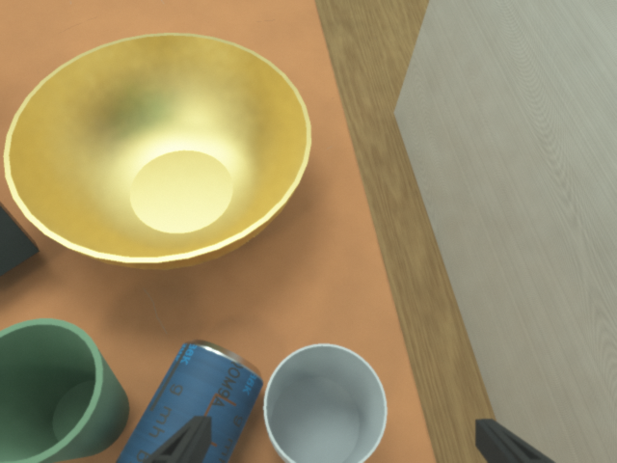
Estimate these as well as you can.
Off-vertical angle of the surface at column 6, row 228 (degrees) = 42 degrees
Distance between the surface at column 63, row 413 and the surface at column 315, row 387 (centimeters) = 15.2 centimetres
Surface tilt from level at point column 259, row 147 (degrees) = 47 degrees
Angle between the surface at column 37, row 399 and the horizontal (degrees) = 83 degrees
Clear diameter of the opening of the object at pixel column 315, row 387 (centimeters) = 5.9 centimetres
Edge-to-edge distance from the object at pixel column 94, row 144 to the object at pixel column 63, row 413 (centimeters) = 4.0 centimetres
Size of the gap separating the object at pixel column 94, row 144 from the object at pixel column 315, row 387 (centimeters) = 7.1 centimetres
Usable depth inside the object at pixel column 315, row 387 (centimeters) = 6.3 centimetres
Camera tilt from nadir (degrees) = 30 degrees
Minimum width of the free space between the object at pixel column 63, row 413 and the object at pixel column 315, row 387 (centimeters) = 7.5 centimetres
